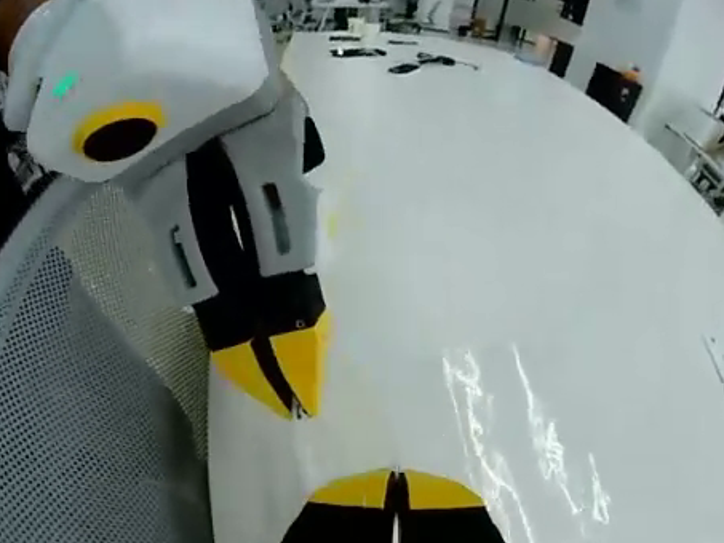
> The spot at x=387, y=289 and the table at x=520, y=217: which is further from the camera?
the table at x=520, y=217
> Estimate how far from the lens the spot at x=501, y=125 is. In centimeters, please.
about 58.1 cm
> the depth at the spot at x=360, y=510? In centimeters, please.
about 7.3 cm
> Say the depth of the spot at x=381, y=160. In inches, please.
about 17.1 in
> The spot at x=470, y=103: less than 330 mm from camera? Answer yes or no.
no
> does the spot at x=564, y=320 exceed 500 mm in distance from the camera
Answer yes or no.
no
